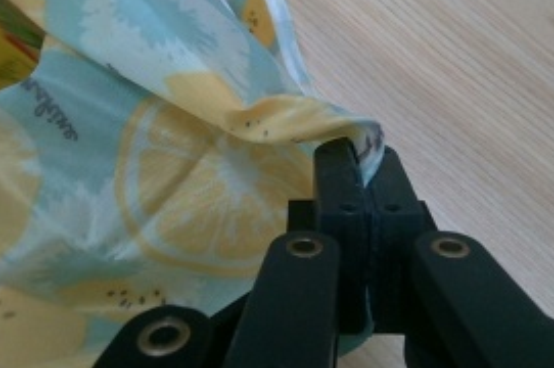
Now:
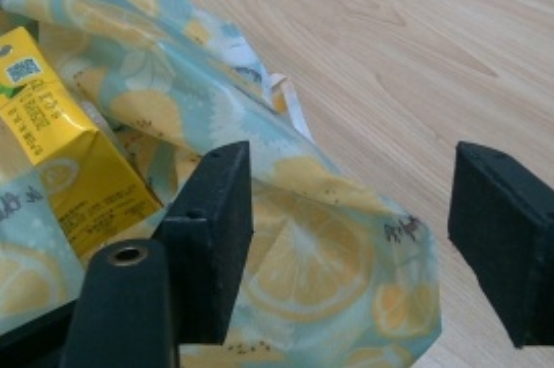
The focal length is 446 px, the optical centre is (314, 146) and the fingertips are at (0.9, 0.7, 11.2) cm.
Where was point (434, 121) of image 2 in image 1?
out of view
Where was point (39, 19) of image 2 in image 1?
out of view
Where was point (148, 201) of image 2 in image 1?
[18, 60]
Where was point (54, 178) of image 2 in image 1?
out of view
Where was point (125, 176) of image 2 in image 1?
out of view
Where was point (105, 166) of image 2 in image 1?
out of view
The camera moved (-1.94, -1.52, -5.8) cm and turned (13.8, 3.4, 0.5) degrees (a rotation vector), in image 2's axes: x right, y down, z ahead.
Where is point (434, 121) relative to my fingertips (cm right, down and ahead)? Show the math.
In image 1: out of view, so can't triangulate
Depth: about 26.0 cm
Right of the camera = (x - centre x) * depth / focal length = (434 - 314) * 26.0 / 446 = 7.0 cm
Down from the camera = (y - centre y) * depth / focal length = (121 - 146) * 26.0 / 446 = -1.5 cm
From the fingertips = (right, down, depth) - fingertips = (7.0, -1.5, 26.0) - (0.9, 0.7, 11.2) = (6.1, -2.2, 14.8) cm
Would the fingertips close on that exact spot? no
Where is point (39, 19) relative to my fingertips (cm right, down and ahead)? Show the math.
In image 1: out of view, so can't triangulate
Depth: about 17.2 cm
Right of the camera = (x - centre x) * depth / focal length = (39 - 314) * 17.2 / 446 = -10.6 cm
Down from the camera = (y - centre y) * depth / focal length = (19 - 146) * 17.2 / 446 = -4.9 cm
From the fingertips = (right, down, depth) - fingertips = (-10.6, -4.9, 17.2) - (0.9, 0.7, 11.2) = (-11.5, -5.6, 6.0) cm
Would the fingertips close on that exact spot? no
